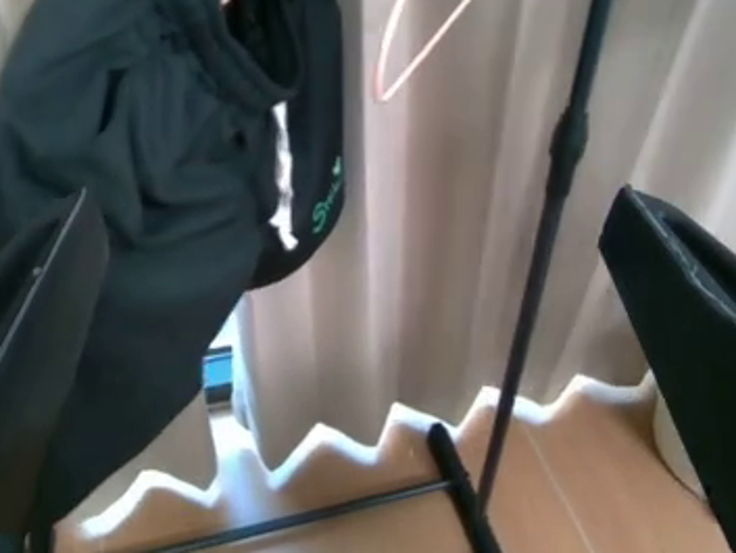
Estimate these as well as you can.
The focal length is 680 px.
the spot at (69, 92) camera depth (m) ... 0.372
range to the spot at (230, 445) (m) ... 1.370
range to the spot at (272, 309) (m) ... 1.018
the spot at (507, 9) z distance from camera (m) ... 0.794
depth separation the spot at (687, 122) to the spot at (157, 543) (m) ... 0.179
